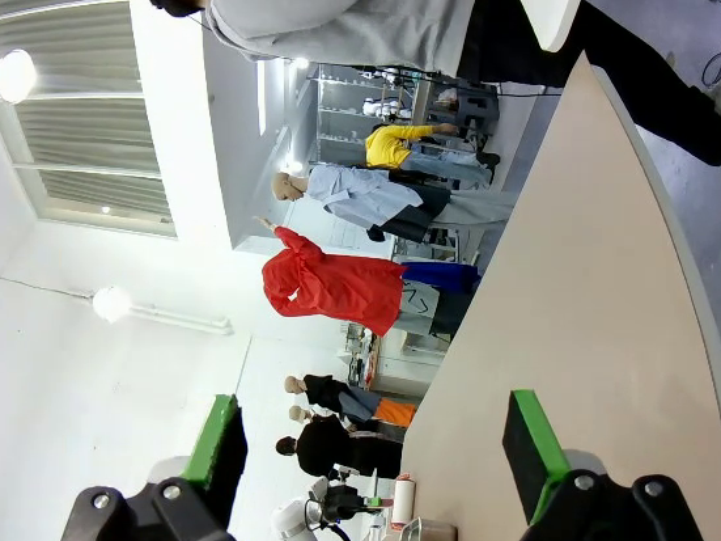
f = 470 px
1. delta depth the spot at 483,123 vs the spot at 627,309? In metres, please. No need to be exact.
~3.7 m.
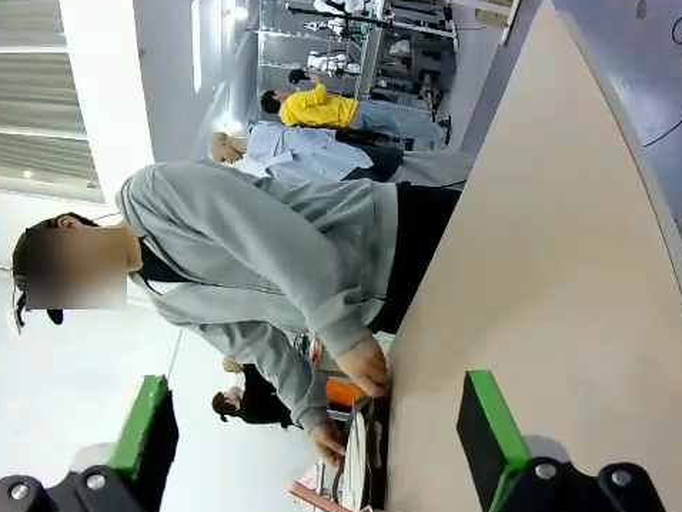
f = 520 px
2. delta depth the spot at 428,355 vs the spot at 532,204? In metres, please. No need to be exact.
~0.3 m.
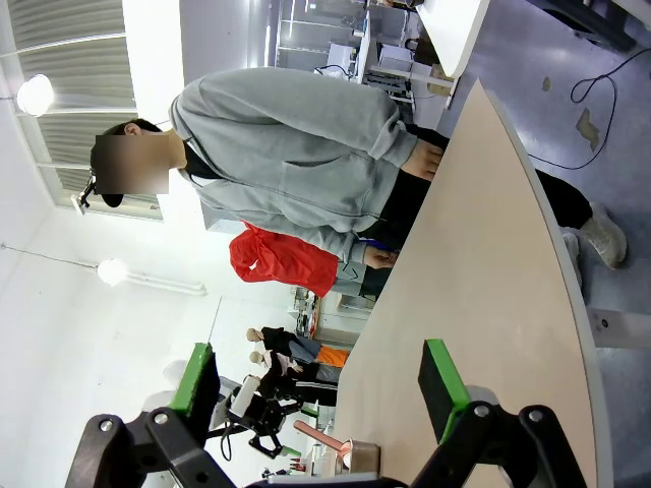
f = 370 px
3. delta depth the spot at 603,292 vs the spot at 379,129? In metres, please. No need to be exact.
~0.3 m.
